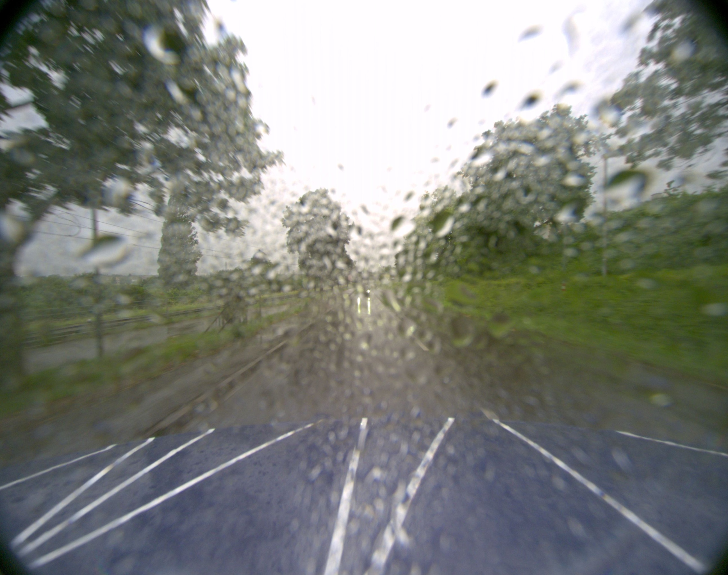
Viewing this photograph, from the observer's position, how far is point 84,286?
1274 inches

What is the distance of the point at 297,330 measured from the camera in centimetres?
945

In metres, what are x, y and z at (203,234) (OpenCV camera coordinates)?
(-4.31, -1.49, 6.81)

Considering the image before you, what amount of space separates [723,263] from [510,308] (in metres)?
7.91

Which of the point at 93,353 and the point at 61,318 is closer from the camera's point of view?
the point at 93,353

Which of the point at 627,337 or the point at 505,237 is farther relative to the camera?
the point at 505,237

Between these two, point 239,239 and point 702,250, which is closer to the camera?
point 239,239

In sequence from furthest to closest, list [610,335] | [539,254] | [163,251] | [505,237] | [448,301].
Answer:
1. [163,251]
2. [505,237]
3. [539,254]
4. [448,301]
5. [610,335]

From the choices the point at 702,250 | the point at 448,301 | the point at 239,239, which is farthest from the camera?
the point at 448,301

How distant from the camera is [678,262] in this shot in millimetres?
11137

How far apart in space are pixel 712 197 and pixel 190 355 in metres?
22.7

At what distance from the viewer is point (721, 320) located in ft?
14.7

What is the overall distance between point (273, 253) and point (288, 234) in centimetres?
2280

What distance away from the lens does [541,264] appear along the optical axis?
19.6m

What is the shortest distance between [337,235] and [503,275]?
57.8 ft

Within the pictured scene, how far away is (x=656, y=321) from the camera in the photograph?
5.48 metres

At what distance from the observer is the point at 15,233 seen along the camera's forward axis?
389 cm

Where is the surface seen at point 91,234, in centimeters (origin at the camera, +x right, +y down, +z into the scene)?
(-746, -154, 698)

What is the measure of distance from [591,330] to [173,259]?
9553 cm

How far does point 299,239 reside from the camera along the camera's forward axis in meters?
30.6

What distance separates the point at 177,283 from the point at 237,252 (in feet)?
293

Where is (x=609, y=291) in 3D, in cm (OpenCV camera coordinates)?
(820, 2, 858)

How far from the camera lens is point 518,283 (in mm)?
14057
